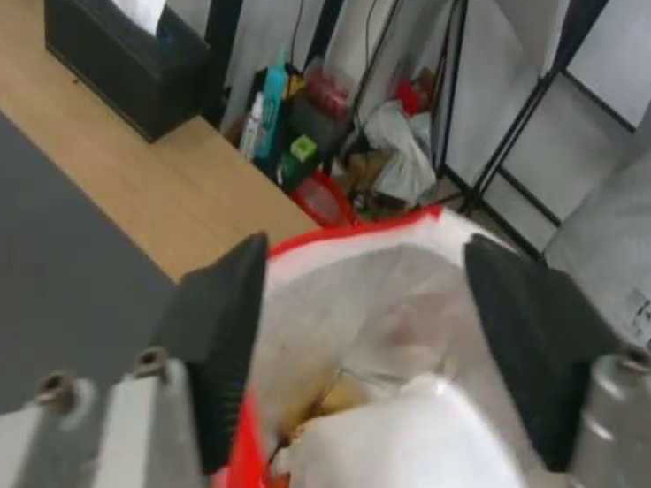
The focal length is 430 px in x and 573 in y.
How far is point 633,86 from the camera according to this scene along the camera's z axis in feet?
7.269

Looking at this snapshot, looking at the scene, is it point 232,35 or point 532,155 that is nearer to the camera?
point 232,35

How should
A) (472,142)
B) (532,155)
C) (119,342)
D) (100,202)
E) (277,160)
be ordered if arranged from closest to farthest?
1. (119,342)
2. (100,202)
3. (277,160)
4. (532,155)
5. (472,142)

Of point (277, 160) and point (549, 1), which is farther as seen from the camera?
point (549, 1)

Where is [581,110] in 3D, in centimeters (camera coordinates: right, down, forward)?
(152.6, -59.7, 253.5)

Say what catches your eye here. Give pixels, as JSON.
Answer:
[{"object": "large white bowl", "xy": [410, 474]}]

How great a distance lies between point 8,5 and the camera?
679 mm

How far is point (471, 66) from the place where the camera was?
294.3 centimetres

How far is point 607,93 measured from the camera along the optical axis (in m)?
2.278

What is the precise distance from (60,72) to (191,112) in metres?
0.188

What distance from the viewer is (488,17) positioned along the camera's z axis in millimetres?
2785

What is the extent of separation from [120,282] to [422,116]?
2.087 m

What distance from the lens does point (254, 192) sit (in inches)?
27.81

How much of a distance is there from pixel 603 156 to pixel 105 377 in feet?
9.508

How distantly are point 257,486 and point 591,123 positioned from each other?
2.934 m

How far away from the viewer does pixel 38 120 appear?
58.4 centimetres

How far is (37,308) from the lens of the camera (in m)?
0.449

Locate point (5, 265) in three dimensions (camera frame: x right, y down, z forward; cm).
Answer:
(-34.0, 1.8, 45.9)
